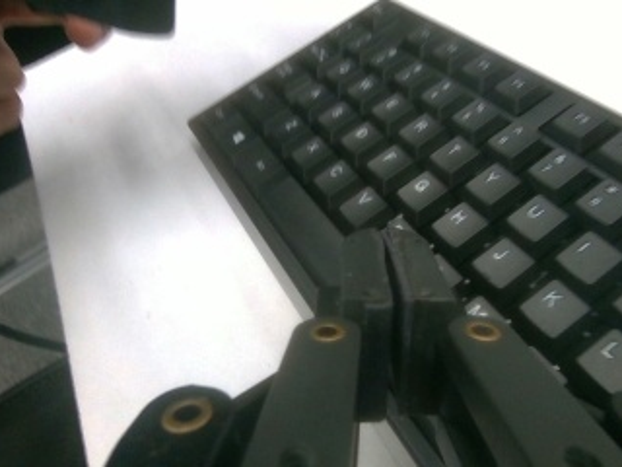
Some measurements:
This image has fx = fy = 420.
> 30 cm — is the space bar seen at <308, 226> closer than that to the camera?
yes
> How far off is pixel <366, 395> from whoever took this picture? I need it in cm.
7.4 cm
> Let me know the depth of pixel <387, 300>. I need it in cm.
7.4 cm
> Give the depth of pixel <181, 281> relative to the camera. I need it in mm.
181 mm
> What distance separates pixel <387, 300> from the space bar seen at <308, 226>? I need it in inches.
3.3 in
